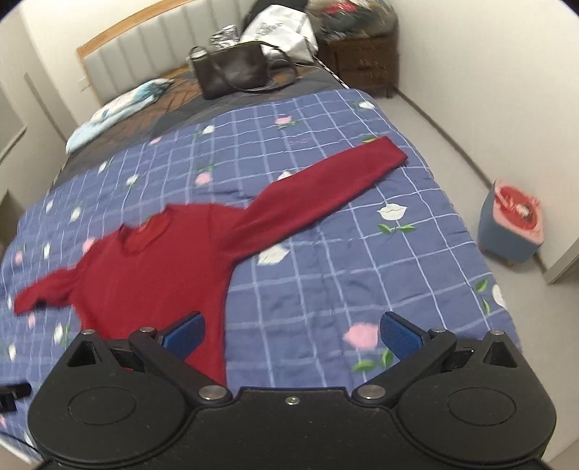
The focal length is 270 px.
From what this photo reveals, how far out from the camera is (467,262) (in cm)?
39.6

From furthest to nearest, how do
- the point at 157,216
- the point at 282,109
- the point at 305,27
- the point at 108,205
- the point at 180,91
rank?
the point at 180,91
the point at 305,27
the point at 282,109
the point at 108,205
the point at 157,216

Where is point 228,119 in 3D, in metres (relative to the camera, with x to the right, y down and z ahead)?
(-0.202, -0.406, 0.760)

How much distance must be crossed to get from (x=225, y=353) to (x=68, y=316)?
1.471 feet

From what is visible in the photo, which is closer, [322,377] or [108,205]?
[322,377]

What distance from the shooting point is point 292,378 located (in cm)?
35.1

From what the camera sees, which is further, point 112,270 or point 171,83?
point 171,83

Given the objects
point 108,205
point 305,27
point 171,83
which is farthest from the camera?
point 171,83

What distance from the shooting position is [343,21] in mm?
1216

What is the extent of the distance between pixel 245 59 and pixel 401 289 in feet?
3.364

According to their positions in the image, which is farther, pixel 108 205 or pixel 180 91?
pixel 180 91

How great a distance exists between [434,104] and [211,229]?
5.356ft

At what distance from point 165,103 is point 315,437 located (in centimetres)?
147.0

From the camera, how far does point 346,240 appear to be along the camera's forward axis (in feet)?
1.530

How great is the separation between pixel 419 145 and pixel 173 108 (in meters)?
1.350

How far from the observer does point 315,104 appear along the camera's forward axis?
0.726 meters

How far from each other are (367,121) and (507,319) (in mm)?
572

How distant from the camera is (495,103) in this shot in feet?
2.826

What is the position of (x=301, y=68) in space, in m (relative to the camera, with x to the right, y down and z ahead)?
(0.039, -0.806, 1.006)

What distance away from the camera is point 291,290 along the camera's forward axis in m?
0.430

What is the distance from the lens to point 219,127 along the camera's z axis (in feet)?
2.447

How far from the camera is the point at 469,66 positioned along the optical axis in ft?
2.964

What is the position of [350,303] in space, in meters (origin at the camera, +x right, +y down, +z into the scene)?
(0.088, 0.082, 0.401)
